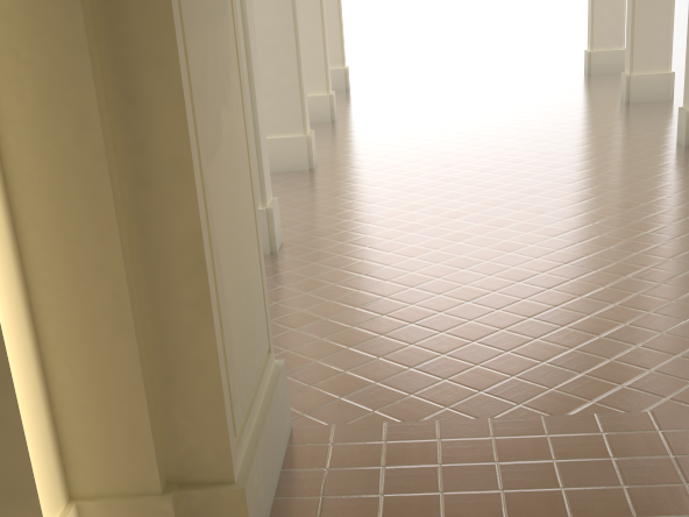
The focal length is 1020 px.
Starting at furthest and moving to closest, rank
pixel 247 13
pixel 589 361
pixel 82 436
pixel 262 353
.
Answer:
pixel 247 13
pixel 589 361
pixel 262 353
pixel 82 436

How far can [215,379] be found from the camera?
4.22 metres

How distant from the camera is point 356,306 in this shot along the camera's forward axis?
7.84 m

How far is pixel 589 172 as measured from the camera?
11.8 m

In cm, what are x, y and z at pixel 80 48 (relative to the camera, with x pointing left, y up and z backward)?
(94, 74, -378)

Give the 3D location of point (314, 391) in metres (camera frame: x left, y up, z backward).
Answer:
(0.19, -0.83, -6.31)

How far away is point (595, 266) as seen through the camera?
839cm

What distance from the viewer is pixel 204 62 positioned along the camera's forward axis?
4313 mm

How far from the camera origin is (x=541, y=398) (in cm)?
596

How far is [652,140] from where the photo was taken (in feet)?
43.9

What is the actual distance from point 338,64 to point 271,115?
768 centimetres

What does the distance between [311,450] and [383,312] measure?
227 cm

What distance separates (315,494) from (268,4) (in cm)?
871

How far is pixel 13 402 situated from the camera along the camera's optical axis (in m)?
3.86

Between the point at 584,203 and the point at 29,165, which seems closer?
the point at 29,165

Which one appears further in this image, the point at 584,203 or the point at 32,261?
the point at 584,203

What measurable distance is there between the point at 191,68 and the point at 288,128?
29.6 ft

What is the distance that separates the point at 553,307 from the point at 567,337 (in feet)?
2.00

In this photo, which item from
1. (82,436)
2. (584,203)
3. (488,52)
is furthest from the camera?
(488,52)

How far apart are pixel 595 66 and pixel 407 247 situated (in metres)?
12.1

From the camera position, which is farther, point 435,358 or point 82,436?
point 435,358

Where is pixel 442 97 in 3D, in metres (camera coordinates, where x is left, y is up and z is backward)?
(-1.75, 2.83, -18.63)

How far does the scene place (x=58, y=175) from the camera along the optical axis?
3.91 m
